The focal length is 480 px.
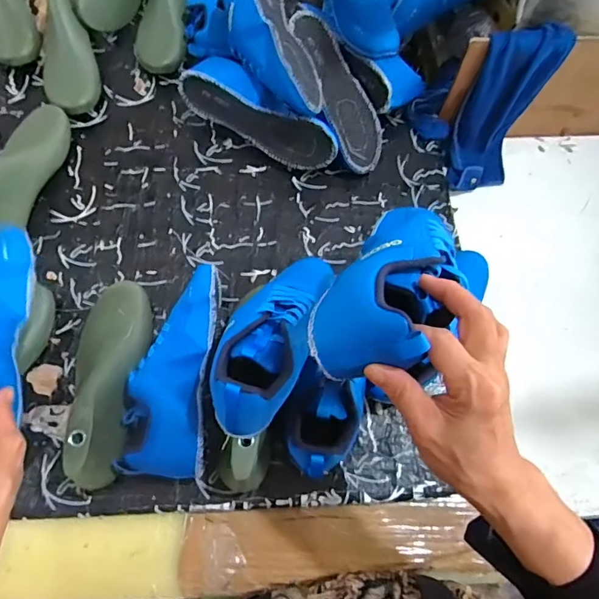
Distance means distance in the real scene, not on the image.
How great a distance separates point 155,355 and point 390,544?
1.053 ft

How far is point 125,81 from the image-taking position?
2.429 ft

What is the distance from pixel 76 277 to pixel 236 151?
280 mm

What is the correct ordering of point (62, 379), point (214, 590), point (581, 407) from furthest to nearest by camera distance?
point (581, 407), point (62, 379), point (214, 590)

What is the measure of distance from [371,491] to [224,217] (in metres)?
0.390

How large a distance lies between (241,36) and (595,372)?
64.1cm

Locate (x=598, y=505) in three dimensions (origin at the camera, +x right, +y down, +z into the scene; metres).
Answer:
(0.342, 0.235, 0.544)

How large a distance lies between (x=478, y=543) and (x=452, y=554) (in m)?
0.166

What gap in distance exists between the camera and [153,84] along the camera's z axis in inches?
29.05

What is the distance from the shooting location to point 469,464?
290 mm

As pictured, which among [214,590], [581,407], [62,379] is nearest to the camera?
[214,590]

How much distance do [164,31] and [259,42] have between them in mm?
198

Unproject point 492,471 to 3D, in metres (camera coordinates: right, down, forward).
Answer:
(0.118, 0.105, 0.292)

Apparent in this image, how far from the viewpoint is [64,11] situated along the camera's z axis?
68.4cm

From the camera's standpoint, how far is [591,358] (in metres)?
0.633

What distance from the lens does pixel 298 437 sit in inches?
19.01

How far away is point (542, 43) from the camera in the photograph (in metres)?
0.595

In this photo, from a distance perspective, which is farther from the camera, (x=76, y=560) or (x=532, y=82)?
(x=532, y=82)

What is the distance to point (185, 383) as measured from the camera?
492 mm

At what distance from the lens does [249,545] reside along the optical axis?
511 mm

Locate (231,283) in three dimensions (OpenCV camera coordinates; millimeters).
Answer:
(-87, -21, 611)

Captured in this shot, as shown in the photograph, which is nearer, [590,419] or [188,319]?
[188,319]
